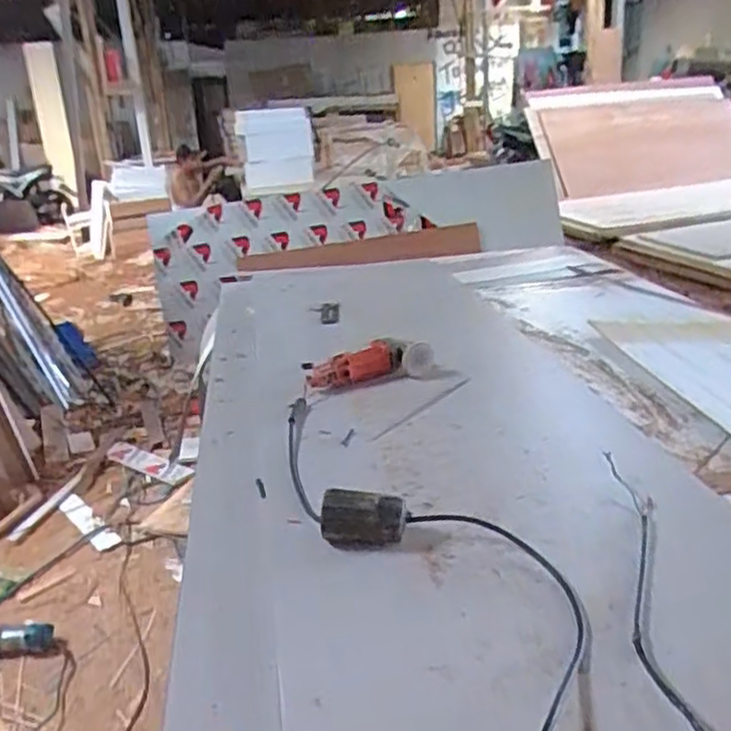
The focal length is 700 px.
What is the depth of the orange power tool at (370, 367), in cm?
137.0
